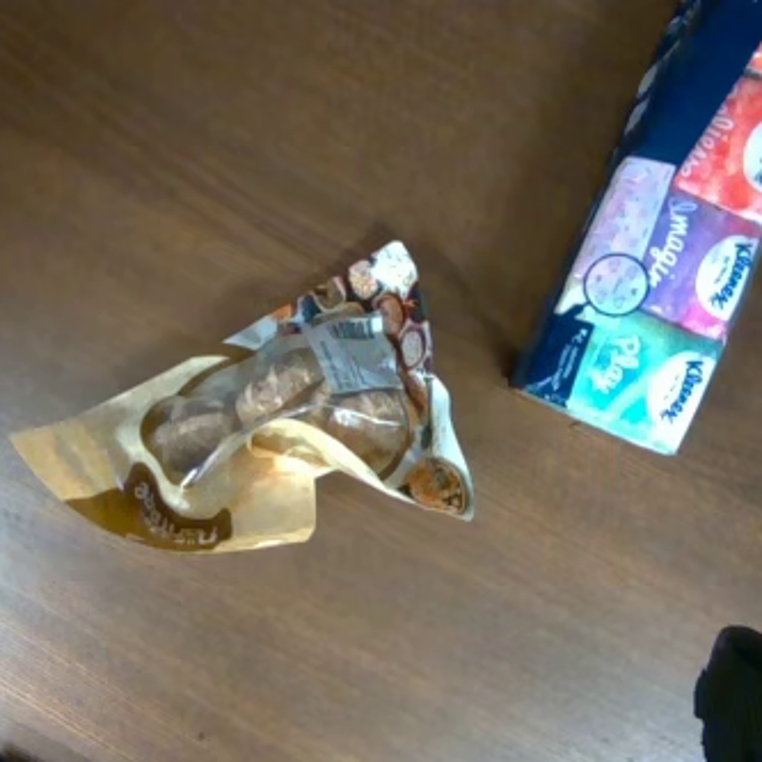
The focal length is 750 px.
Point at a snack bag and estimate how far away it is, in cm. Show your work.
Position in the image: (186, 465)
Endpoints: (124, 535), (435, 378)
Size in pixels = √((435 - 124)² + (535 - 378)²) = 348 px
Physical size ≈ 16.3 cm
Depth = focal length · physical size / size in pixels = 750 · 16.3 / 348 = 35.1 cm
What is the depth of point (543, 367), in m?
0.33
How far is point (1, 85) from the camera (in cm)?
38.9
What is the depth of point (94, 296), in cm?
39.3
